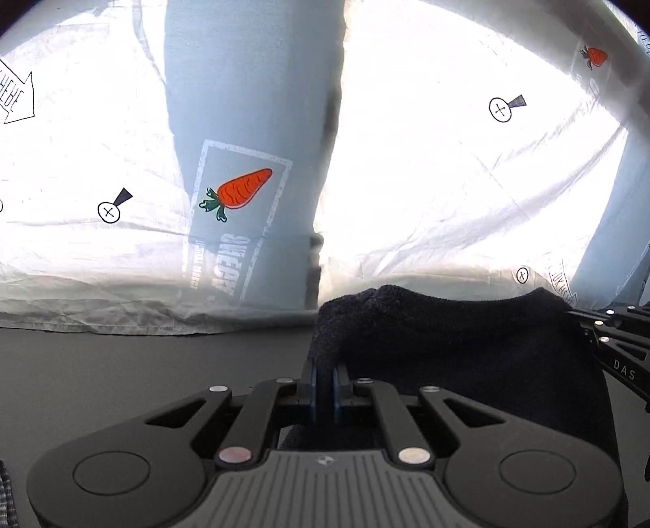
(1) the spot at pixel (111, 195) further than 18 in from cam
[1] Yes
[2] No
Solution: [2]
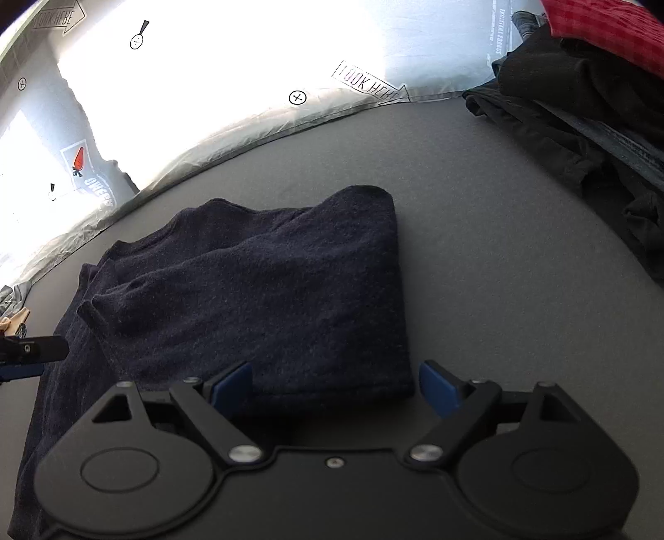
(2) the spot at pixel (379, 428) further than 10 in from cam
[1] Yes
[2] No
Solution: [2]
